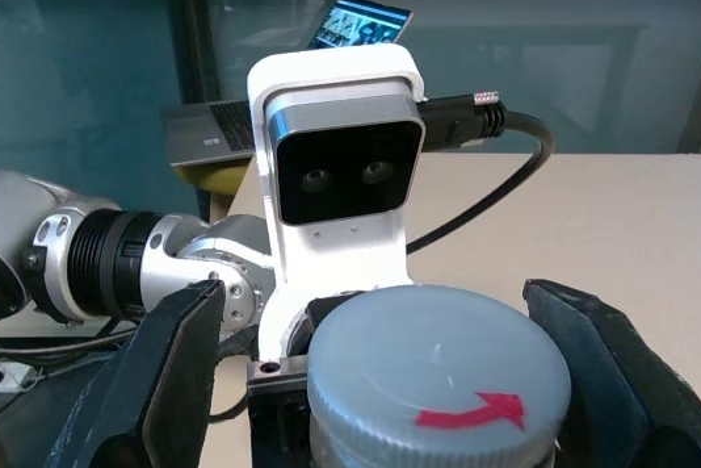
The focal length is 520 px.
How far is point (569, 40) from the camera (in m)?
1.266
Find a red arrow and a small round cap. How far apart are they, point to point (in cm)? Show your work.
Red arrow: pixel (502, 405), depth ~ 9.6 cm
Small round cap: pixel (437, 383), depth ~ 10.2 cm
Gap in the image plane ~ 1.1 cm
Depth gap = 10.2 - 9.6 = 0.6 cm
Straight-line distance = sqrt(gap in the image plane**2 + depth gap**2) = sqrt(1.1**2 + 0.6**2) = 1.3 cm
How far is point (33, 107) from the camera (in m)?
1.258
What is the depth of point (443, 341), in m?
0.112
